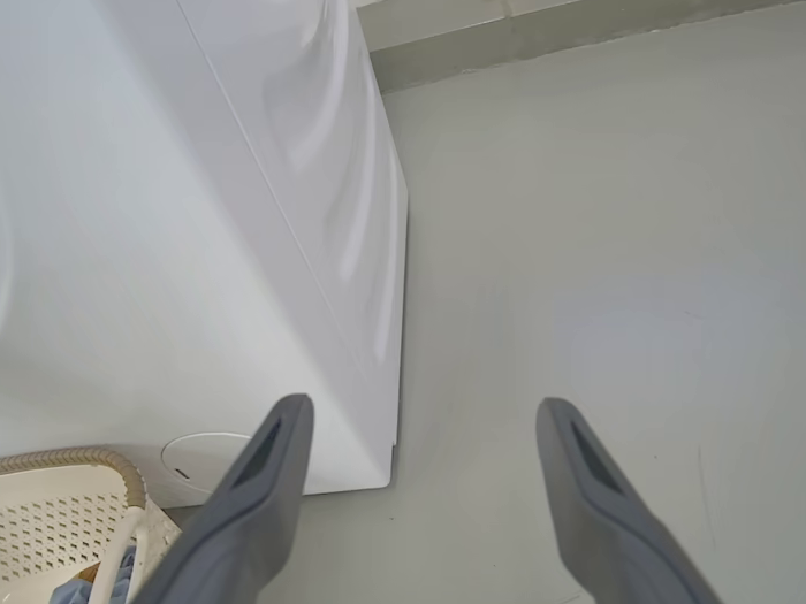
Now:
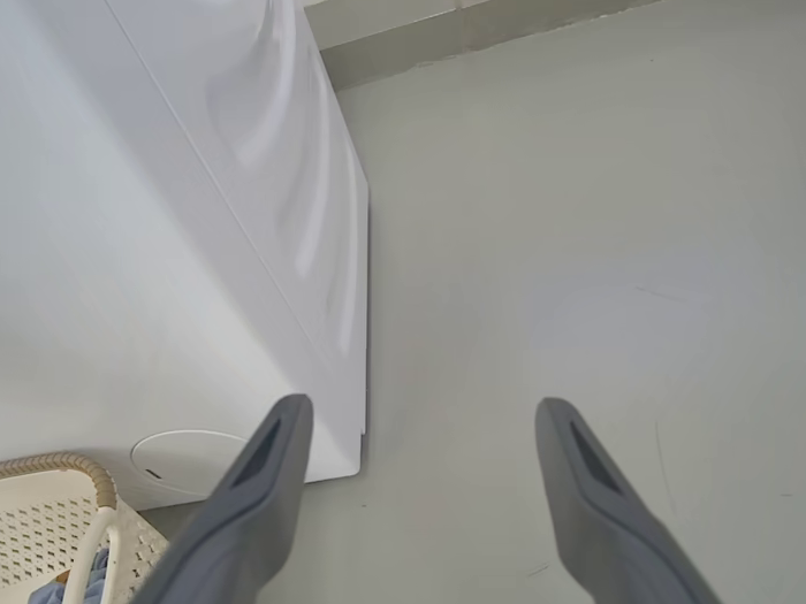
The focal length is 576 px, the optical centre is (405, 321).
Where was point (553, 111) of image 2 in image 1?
[600, 124]
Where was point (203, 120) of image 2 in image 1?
[259, 119]
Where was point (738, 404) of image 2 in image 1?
[790, 440]
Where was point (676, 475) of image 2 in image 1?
[722, 511]
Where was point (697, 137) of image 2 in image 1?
[751, 158]
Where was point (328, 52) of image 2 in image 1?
[377, 54]
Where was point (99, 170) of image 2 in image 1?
[156, 166]
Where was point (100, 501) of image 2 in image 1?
[130, 499]
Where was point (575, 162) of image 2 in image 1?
[622, 178]
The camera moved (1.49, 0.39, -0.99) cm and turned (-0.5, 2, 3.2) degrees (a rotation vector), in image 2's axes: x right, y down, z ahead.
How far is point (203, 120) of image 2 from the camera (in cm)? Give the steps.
Match in image 1: (259, 119)
Lens distortion: small
Without the rotation = (259, 119) rotated by (0.5, -2, -3.2) degrees = (226, 120)
Parallax in x = 226 - 203 = 23 px
Pixels from centre = 226 - 405 = -179 px
Depth = (focal length × move right - pixels from centre × move ahead) / parallax = (576 × 1.49 - (-179) × (-0.99)) / 23 = (858.24 - 177.21) / 23 = 681.03 / 23 = 29.6 cm
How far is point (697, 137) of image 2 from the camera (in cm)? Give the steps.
Match in image 1: (751, 158)
Lens distortion: small
Without the rotation = (751, 158) rotated by (0.5, -2, -3.2) degrees = (716, 138)
Parallax in x = 716 - 697 = 19 px
Pixels from centre = 716 - 405 = 311 px
Depth = (focal length × move right - pixels from centre × move ahead) / parallax = (576 × 1.49 - 311 × (-0.99)) / 19 = (858.24 - (-307.89)) / 19 = 1166.13 / 19 = 61.4 cm
